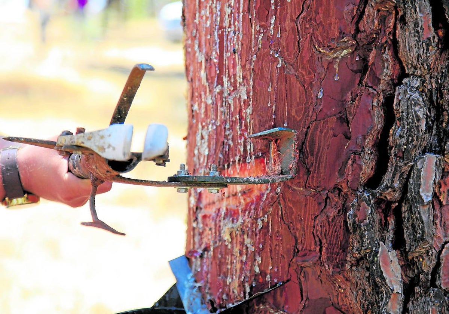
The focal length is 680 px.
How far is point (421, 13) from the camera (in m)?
0.826
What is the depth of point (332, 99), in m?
0.887
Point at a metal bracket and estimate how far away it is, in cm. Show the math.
Location: (276, 147)
Edge pixels: (168, 181), (296, 148)
Size in the image = √((296 - 168)² + (181 - 148)²) = 132 px
Actual size ≈ 16.8 cm
Distance = focal length · actual size / size in the image = 680 · 16.8 / 132 = 86.5 cm
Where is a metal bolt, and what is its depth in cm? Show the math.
Location: (182, 173)
Edge pixels: (182, 163), (182, 192)
Size in the image = 192 - 163 = 29 px
Actual size ≈ 3.4 cm
Distance = focal length · actual size / size in the image = 680 · 3.4 / 29 = 79.7 cm
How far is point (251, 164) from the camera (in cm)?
94.5
